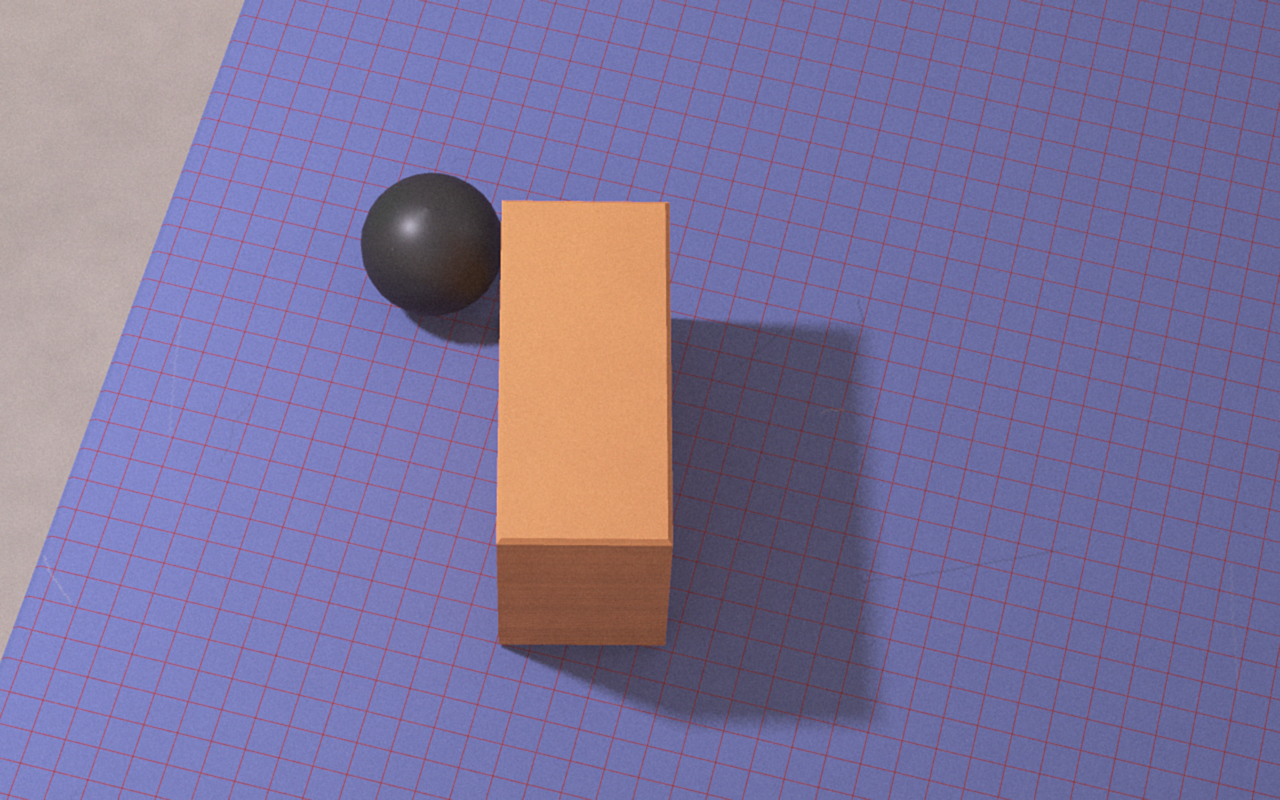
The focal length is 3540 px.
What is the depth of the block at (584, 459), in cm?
103.9
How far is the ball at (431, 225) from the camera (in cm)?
107.2
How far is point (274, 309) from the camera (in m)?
1.102
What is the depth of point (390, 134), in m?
1.133
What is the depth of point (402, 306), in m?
1.083
